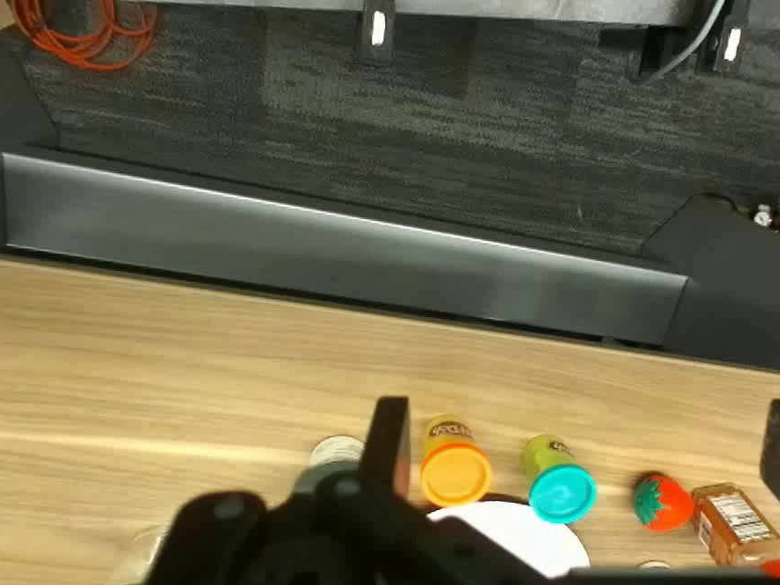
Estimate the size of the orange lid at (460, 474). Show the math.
Real size ≈ 5.0 cm
Edges: (420, 474), (491, 474)
Apparent size = 491 − 420 = 71 px
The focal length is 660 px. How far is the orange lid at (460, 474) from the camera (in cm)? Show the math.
Depth = focal length × real size ÷ apparent size = 660 × 5.0 ÷ 71 = 46.5 cm
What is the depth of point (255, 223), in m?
1.19
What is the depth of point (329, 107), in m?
1.44
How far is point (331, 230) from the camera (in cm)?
120.6
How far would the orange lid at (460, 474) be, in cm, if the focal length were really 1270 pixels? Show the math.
Depth = focal length × real size ÷ apparent size = 1270 × 5.0 ÷ 71 = 89.4 cm
